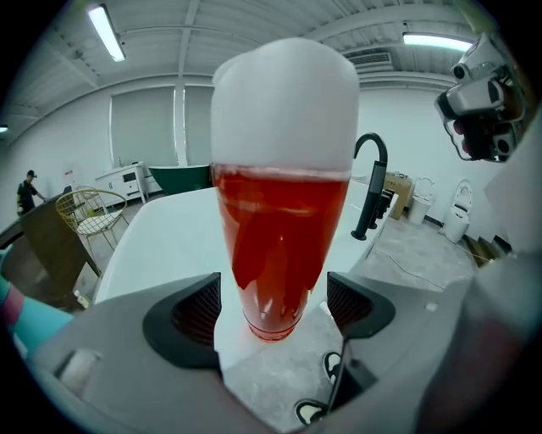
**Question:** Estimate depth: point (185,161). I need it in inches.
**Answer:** approximately 100.0 in

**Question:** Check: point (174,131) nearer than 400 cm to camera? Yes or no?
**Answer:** yes

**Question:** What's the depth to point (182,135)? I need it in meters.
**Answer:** approximately 2.246 m

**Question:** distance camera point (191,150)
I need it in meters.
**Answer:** approximately 2.548 m

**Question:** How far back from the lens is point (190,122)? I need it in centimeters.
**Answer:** approximately 224.6 cm

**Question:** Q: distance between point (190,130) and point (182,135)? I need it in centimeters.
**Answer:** approximately 21.7 cm

